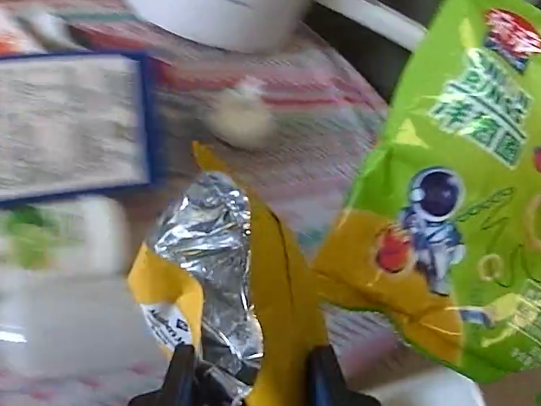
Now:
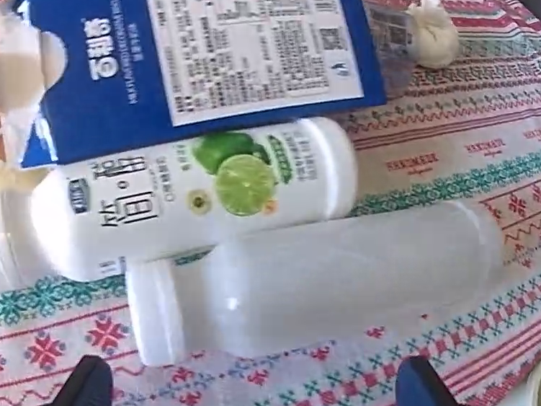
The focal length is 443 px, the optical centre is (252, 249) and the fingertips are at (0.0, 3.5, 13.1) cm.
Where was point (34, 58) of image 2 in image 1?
out of view
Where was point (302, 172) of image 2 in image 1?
[76, 240]
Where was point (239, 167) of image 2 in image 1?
[28, 235]
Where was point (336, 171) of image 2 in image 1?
[103, 240]
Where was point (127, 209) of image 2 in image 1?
out of view
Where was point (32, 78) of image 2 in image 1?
out of view
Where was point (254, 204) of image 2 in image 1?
[38, 263]
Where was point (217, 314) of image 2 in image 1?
[5, 342]
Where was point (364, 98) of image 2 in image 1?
[145, 183]
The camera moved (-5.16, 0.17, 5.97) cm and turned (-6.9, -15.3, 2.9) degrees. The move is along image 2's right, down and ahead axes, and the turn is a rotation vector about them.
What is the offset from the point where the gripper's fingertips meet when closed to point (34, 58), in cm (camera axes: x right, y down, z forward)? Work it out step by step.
Same point in image 1: out of view, so can't triangulate
Depth by eye ≈ 15.9 cm
Right of the camera ≈ -9.3 cm
Down from the camera ≈ -8.1 cm
Offset = (right, down, depth) - fingertips = (-9.3, -8.1, 15.9) - (0.0, 3.5, 13.1) = (-9.3, -11.6, 2.8) cm
Between the fingers? no
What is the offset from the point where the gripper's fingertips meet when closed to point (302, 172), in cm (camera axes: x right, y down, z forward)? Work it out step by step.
Same point in image 1: (76, 240)
Lens distortion: too large to triangulate
Depth by eye ≈ 17.4 cm
Right of the camera = (x - centre x) * depth / focal length = (302 - 252) * 17.4 / 443 = 2.0 cm
Down from the camera = (y - centre y) * depth / focal length = (172 - 249) * 17.4 / 443 = -3.0 cm
Offset = (right, down, depth) - fingertips = (2.0, -3.0, 17.4) - (0.0, 3.5, 13.1) = (2.0, -6.5, 4.3) cm
Between the fingers? no
